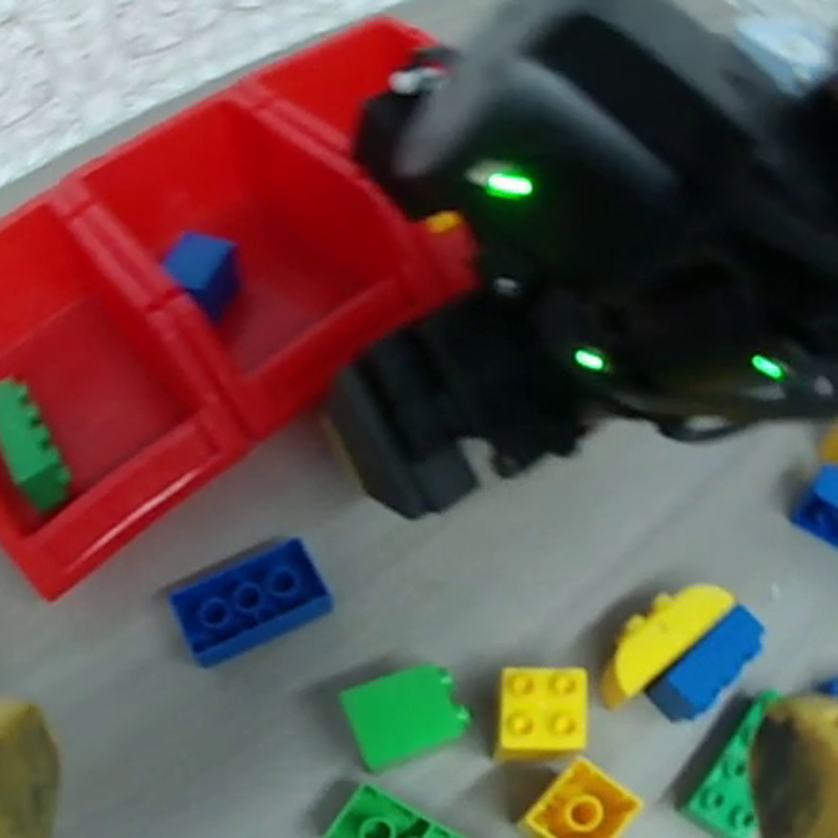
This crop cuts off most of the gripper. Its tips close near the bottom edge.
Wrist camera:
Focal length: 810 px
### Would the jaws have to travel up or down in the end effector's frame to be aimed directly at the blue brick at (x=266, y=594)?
Down

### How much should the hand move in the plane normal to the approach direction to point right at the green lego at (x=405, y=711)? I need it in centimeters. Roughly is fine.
Right by 1 centimeter, then down by 16 centimeters

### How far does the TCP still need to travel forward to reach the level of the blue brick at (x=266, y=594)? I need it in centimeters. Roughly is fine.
Around 19 centimeters

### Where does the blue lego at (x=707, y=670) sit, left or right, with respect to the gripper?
Right

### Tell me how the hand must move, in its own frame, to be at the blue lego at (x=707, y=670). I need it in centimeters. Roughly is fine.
Right by 13 centimeters, then down by 15 centimeters, then forward by 14 centimeters

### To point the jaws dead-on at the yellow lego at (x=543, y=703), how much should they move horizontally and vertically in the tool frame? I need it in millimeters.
Right by 57 millimeters, then down by 152 millimeters

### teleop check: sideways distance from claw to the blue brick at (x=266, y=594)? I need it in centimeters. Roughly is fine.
Left by 5 centimeters

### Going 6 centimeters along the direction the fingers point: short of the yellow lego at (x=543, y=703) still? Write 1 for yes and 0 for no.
1

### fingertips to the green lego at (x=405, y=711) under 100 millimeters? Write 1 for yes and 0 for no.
0

